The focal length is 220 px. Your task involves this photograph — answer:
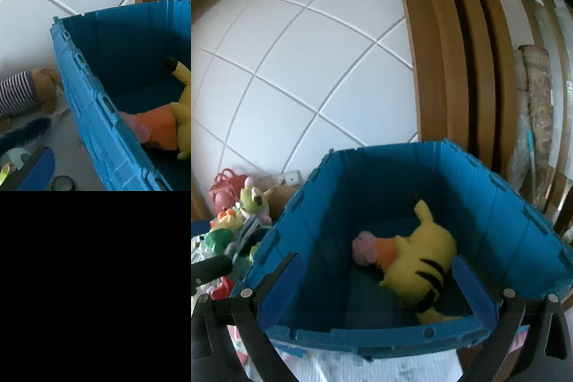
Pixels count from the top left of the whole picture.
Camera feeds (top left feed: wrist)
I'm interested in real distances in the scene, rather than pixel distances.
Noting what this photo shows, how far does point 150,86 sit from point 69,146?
345 millimetres

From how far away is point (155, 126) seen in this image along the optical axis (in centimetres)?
49.2

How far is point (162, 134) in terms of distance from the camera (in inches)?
18.82

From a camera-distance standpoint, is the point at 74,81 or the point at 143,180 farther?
the point at 74,81

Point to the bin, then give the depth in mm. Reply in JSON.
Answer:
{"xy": [128, 164], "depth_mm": 177}

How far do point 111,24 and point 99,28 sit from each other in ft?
0.126

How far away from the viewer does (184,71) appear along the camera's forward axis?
0.487 metres

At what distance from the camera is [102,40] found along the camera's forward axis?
1.985 feet

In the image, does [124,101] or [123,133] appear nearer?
[123,133]

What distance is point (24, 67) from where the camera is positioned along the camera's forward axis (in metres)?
0.811

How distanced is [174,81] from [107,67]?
0.848ft

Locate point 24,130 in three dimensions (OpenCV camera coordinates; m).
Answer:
(-0.197, 0.095, 0.562)

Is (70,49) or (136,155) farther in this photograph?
(70,49)

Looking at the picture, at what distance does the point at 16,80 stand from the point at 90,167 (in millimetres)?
364

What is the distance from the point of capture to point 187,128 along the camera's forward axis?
1.345 feet

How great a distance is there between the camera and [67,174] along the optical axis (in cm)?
51.6

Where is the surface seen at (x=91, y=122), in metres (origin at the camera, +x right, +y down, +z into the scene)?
(-0.005, 0.031, 0.250)

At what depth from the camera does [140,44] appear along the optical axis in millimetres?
645
